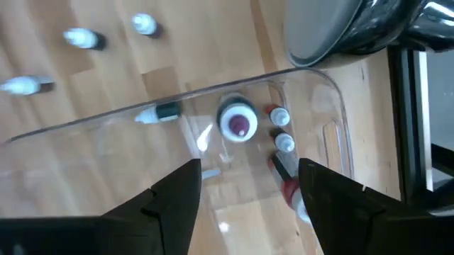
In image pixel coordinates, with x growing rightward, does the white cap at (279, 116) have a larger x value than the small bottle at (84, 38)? Yes
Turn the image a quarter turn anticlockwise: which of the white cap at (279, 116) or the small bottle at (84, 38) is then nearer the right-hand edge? The white cap
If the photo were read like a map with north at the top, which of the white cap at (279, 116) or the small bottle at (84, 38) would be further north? The small bottle
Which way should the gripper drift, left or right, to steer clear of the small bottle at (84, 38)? Right
